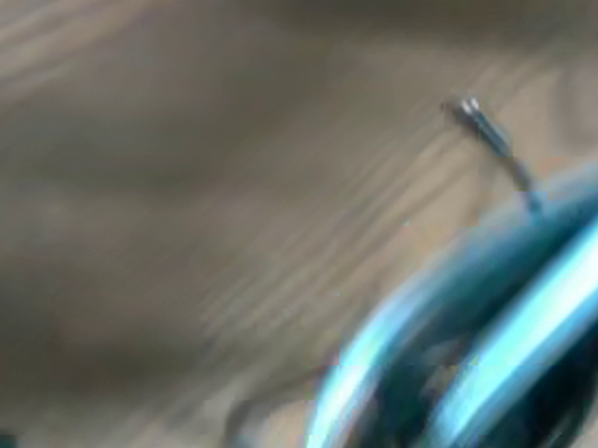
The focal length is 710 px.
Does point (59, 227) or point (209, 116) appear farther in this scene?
point (209, 116)

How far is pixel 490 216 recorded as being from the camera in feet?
1.191

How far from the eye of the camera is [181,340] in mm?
311

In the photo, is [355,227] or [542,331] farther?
[355,227]

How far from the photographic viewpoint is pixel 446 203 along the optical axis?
36.1 centimetres

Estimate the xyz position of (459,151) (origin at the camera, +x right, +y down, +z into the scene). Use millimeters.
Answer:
(87, -39, 375)

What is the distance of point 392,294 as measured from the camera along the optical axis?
1.105 ft

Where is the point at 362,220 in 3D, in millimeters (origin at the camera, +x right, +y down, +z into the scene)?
(32, -2, 349)

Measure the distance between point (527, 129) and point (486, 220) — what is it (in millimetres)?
66

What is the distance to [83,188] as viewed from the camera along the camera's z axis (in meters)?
0.330

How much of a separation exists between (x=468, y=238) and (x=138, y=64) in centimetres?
18.9

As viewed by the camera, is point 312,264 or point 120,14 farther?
point 120,14

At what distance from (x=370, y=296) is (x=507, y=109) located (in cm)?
14.2

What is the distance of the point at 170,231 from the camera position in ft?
1.081

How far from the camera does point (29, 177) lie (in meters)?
0.327

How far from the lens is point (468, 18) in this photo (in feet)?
1.354

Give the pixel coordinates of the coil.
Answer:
(579, 244)
